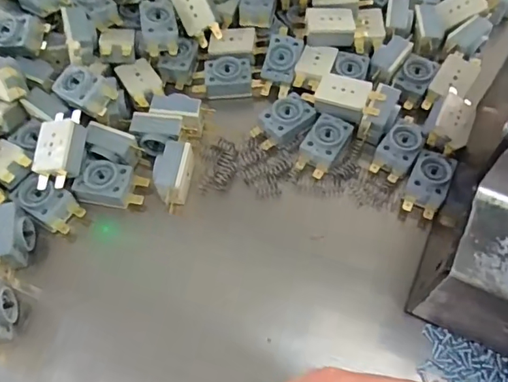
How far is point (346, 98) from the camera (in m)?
0.35
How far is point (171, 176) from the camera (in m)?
0.33
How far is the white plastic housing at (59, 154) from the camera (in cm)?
33.4
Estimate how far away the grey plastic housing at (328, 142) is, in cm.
35.1
